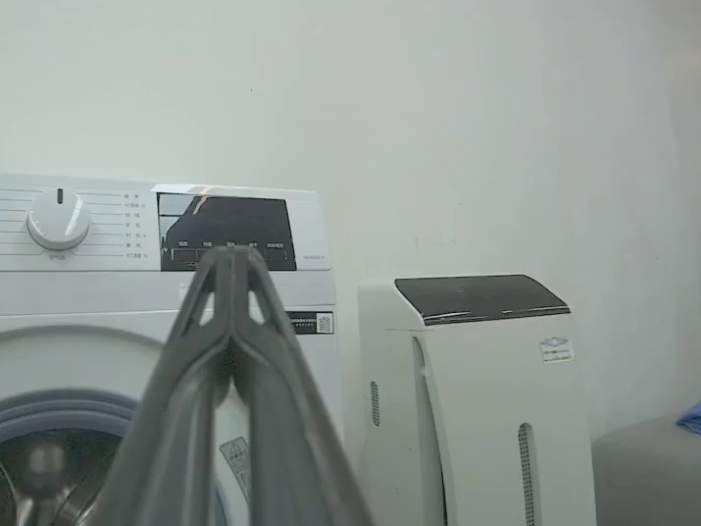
In camera coordinates, the spot at pixel <674, 220> has a depth of 1.84 meters.
distance from the spot at pixel <674, 220> to the spot at pixel <457, 66> is roughly 0.98 meters
How much farther the spot at pixel <457, 66> is than the spot at pixel <278, 131> from the camera: 0.28 meters.
Relative to the camera, the spot at pixel <659, 2> sits at a depth of 1.90 meters.
The difference in camera distance, the spot at pixel <596, 58> minus the spot at pixel <269, 51>, is 0.57 meters.
Relative to the camera, the spot at pixel <610, 40> sits at a depth of 1.74 meters.
Between the spot at pixel <596, 58> and the spot at pixel <278, 131>, the distance is 1.17 meters.
